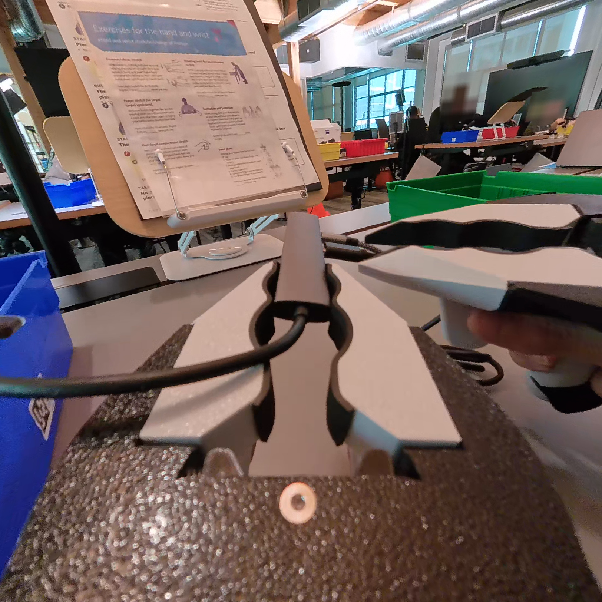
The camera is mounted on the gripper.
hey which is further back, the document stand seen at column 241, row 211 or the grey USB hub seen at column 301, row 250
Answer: The document stand.
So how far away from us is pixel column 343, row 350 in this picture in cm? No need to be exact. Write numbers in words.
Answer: Nine centimetres.
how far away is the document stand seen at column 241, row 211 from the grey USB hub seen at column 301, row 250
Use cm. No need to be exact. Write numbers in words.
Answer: Thirty centimetres.
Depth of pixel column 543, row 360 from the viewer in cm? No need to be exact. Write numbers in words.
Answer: Sixteen centimetres.
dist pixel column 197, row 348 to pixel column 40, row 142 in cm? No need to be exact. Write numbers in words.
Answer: Six hundred twelve centimetres.
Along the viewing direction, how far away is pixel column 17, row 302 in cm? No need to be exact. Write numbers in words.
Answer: Twenty centimetres.
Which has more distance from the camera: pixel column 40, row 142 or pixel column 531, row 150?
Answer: Pixel column 40, row 142.
